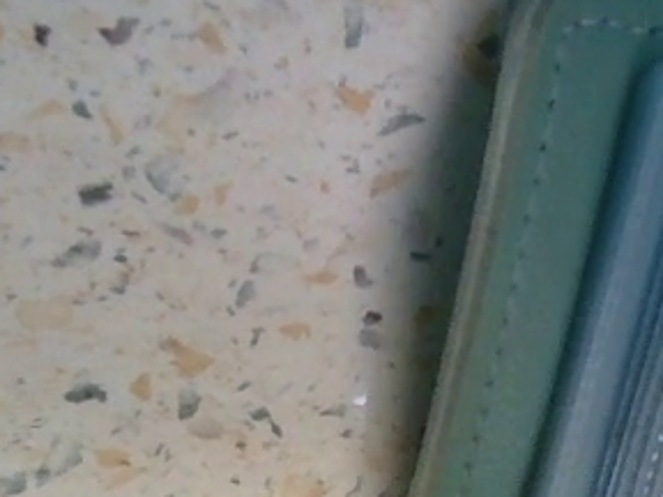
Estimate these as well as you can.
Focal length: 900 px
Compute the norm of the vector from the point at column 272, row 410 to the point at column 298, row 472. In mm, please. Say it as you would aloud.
Seven millimetres.

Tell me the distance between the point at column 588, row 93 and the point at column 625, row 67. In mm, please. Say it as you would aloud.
Four millimetres.

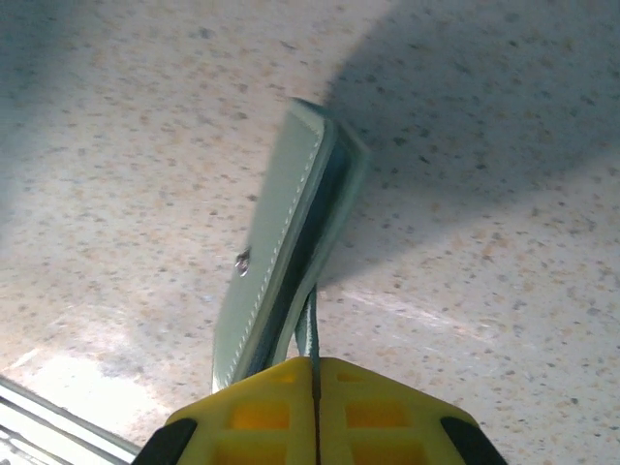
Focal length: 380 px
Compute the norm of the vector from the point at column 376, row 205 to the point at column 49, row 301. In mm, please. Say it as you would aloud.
Two hundred twenty-one millimetres.

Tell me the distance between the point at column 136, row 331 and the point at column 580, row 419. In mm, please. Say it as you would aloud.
Two hundred twenty-eight millimetres.

